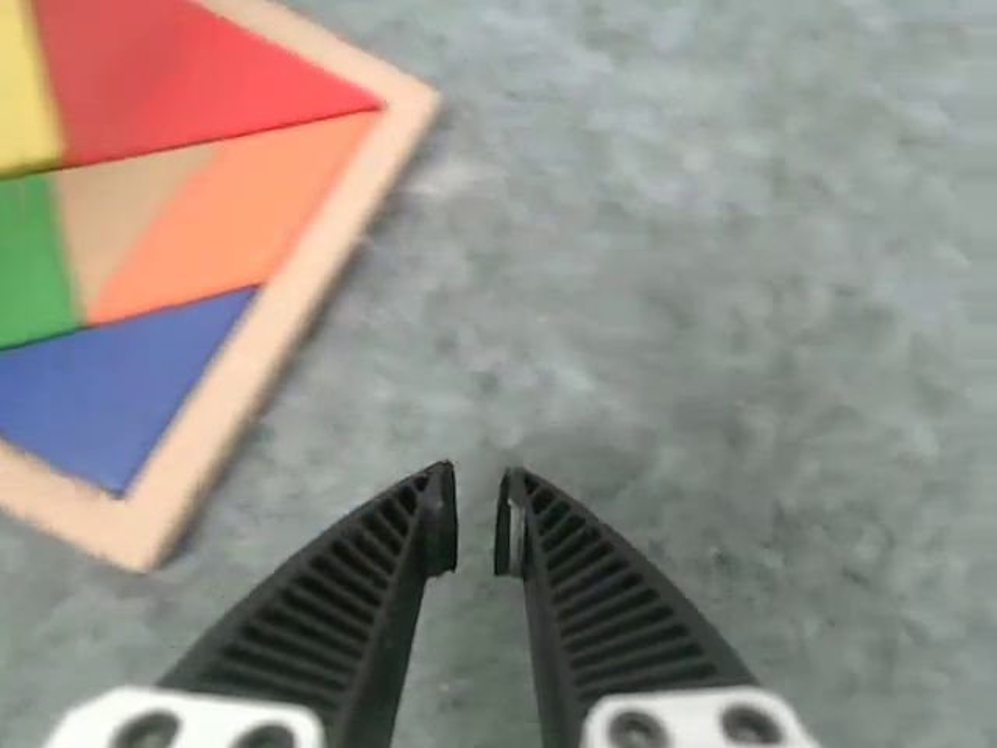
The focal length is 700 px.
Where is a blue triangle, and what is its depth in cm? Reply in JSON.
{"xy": [91, 396], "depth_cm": 13.8}
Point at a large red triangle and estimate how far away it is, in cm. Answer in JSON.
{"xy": [150, 77], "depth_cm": 15.1}
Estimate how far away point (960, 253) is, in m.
0.19
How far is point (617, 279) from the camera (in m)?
0.17
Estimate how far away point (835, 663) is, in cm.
15.5
